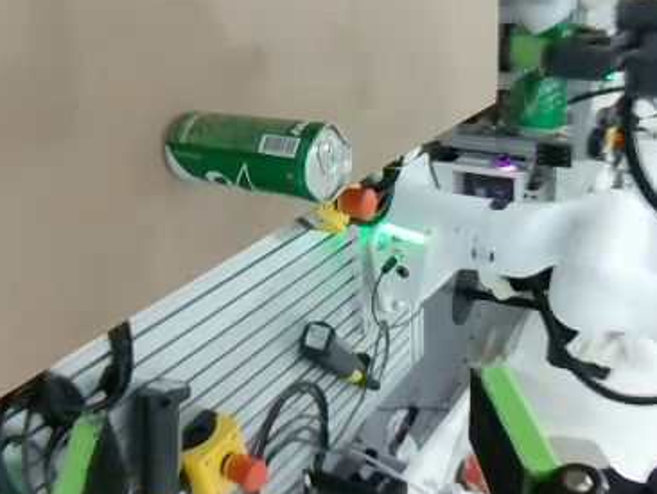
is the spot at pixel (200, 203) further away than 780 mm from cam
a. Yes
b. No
b. No
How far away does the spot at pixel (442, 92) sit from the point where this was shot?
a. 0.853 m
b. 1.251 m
a. 0.853 m
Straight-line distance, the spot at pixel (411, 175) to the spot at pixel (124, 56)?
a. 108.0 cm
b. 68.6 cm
b. 68.6 cm
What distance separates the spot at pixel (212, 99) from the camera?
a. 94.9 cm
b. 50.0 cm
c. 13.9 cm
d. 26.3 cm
b. 50.0 cm
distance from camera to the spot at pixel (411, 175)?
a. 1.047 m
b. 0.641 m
a. 1.047 m
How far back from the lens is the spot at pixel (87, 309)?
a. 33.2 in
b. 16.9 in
b. 16.9 in
